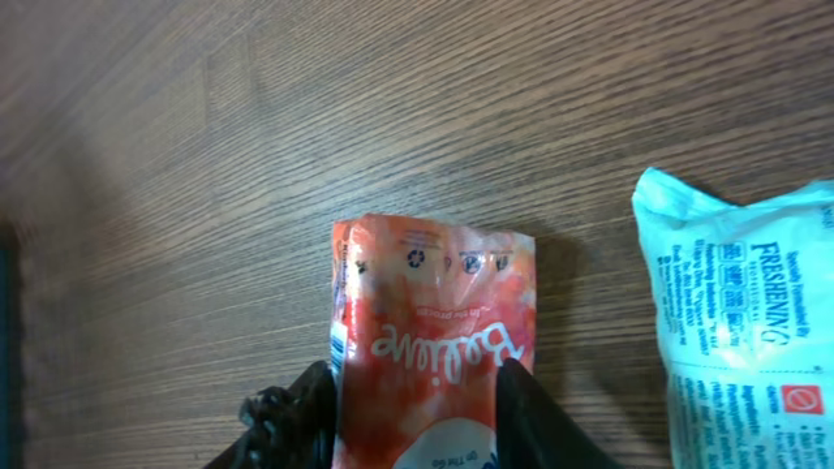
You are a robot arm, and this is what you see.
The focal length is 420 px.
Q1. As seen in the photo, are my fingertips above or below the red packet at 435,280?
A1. below

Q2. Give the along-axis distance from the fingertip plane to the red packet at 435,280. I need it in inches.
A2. 0.6

